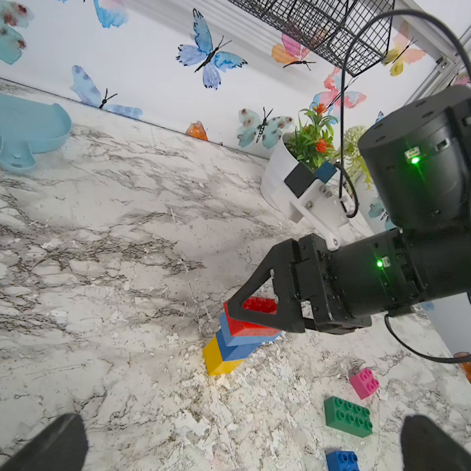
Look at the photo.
In what sideways direction, relative to this photo, does the green brick at pixel column 348, row 417 have to be moved to line up with the gripper?
Left.
Seen from the wrist camera, is moving the green brick at pixel column 348, row 417 toward the short blue brick at pixel column 234, row 352 a move to the right or to the left?
Left.
